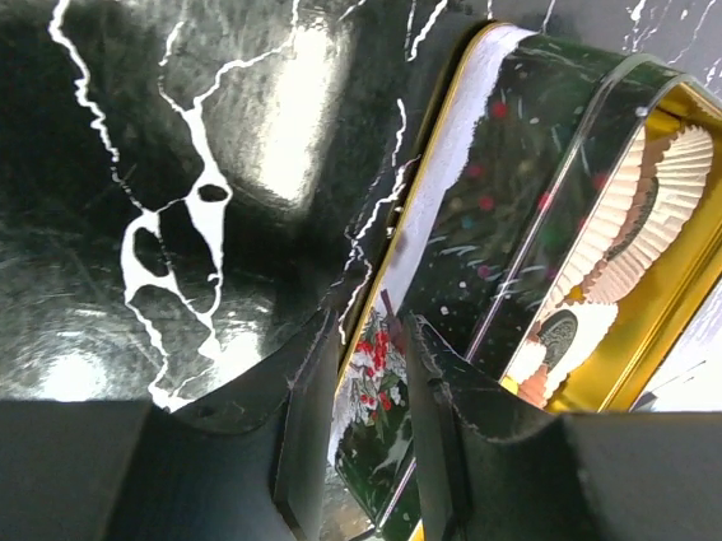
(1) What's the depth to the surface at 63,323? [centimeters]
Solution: Looks like 11.3 cm.
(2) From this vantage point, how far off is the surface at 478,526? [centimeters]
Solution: Looks like 6.5 cm.
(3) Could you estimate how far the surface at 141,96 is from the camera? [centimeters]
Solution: The camera is 9.8 cm from the surface at 141,96.
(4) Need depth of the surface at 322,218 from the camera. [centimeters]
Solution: The surface at 322,218 sits about 14.2 cm away.
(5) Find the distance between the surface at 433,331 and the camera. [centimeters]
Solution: 13.1 cm or so.
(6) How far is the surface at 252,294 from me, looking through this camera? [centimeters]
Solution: Looks like 14.1 cm.
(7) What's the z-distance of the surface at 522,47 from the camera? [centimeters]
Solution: Roughly 12.8 cm from the viewpoint.
